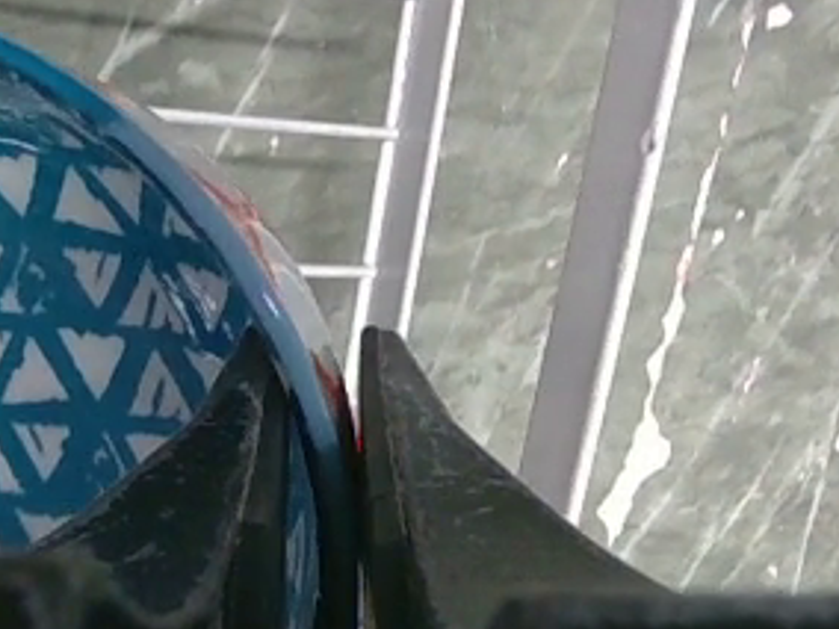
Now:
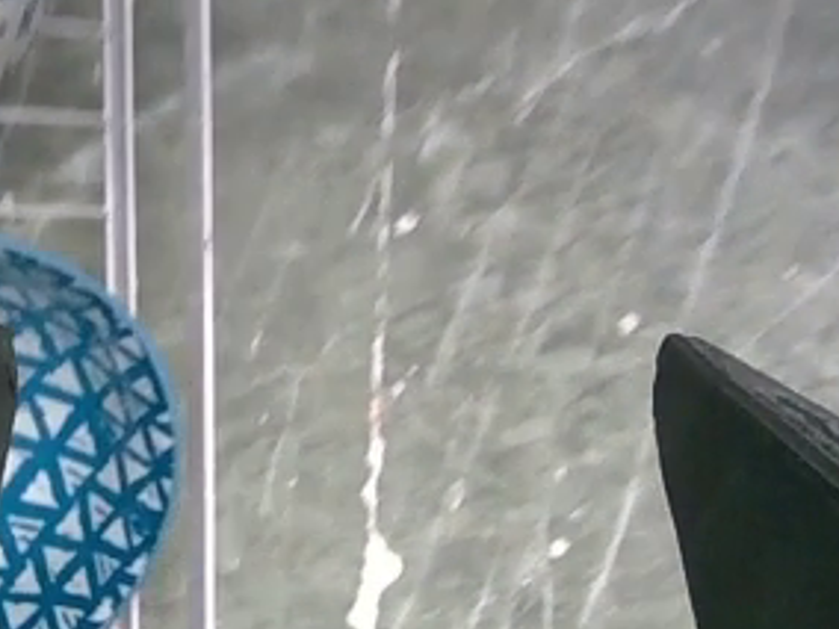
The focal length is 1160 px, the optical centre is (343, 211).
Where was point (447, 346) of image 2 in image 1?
[787, 188]
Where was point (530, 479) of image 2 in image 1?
[836, 360]
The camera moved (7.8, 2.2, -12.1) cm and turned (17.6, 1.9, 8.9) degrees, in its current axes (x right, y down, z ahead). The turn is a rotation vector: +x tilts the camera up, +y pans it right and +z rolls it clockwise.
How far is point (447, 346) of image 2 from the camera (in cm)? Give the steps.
In image 1: (787, 188)
Lens distortion: small
With the camera's turn undone = (787, 188) rotated by (-17.6, -1.9, -8.9) degrees = (776, 482)
Parallax in x = 776 − 447 = 329 px
Pixels from centre = 776 − 343 = 433 px
Depth = (focal length × move right − pixels from centre × move ahead) / parallax = (1160 × 7.8 − 433 × (-12.1)) / 329 = (9048 − (-5239.3)) / 329 = 14287.3 / 329 = 43.4 cm
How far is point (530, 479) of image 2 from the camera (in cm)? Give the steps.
In image 1: (836, 360)
Lens distortion: small
With the camera's turn undone = (836, 360) rotated by (-17.6, -1.9, -8.9) degrees = (876, 659)
Parallax in x = 876 − 530 = 346 px
Pixels from centre = 876 − 343 = 533 px
Depth = (focal length × move right − pixels from centre × move ahead) / parallax = (1160 × 7.8 − 533 × (-12.1)) / 346 = (9048 − (-6449.3)) / 346 = 15497.3 / 346 = 44.8 cm
